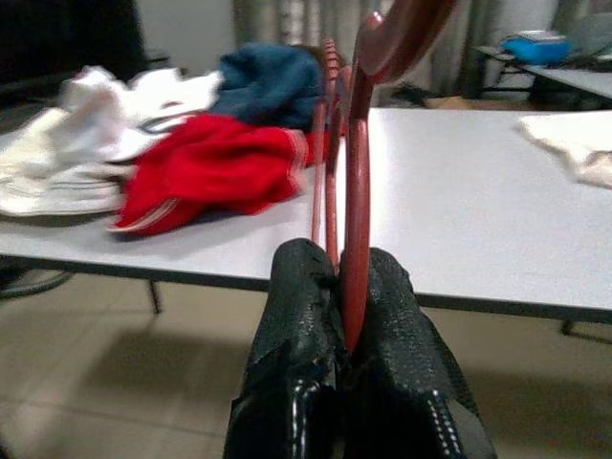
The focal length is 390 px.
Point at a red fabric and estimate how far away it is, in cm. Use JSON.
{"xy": [224, 163], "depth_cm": 41.4}
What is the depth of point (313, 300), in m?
0.07
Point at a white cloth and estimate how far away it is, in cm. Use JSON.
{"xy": [580, 136], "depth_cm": 62.1}
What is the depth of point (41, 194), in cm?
37.3
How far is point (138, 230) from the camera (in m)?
0.36
